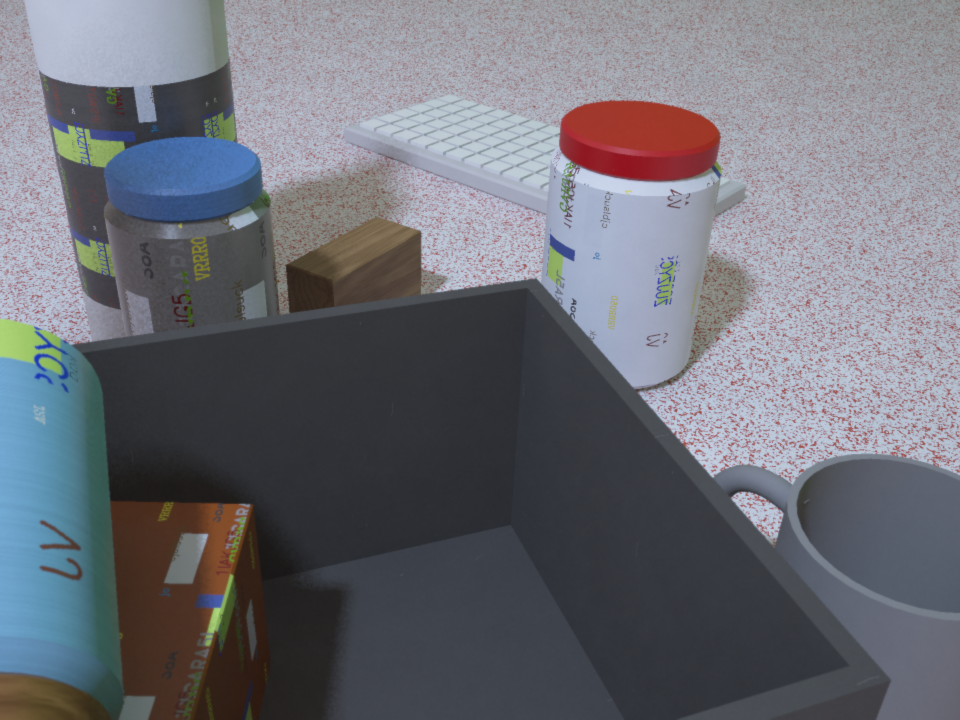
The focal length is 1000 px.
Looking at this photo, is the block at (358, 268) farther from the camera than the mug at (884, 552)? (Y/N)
Y
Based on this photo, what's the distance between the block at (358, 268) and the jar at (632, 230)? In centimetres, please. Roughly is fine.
15
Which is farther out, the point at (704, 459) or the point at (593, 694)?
point at (704, 459)
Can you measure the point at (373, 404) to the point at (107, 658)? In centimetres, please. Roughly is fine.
17
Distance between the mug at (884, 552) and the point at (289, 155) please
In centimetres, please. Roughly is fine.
58
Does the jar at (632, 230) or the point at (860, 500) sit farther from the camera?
jar at (632, 230)
